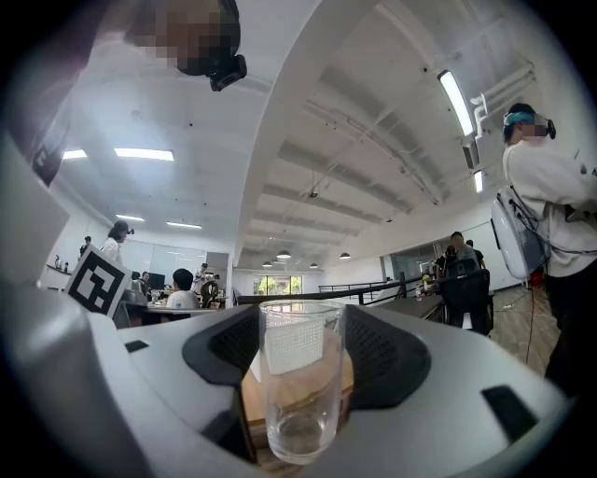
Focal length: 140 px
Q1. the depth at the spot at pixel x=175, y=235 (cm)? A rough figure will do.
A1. 432 cm.

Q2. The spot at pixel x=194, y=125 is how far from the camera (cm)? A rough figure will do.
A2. 175 cm.

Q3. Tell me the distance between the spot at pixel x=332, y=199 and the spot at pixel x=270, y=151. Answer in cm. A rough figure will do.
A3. 363 cm.

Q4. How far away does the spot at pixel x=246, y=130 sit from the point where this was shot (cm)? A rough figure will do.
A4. 207 cm.

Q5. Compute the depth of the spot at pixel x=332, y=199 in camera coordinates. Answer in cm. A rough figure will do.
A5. 443 cm.

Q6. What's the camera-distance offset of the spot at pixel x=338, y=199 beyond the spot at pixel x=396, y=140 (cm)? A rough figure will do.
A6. 235 cm.

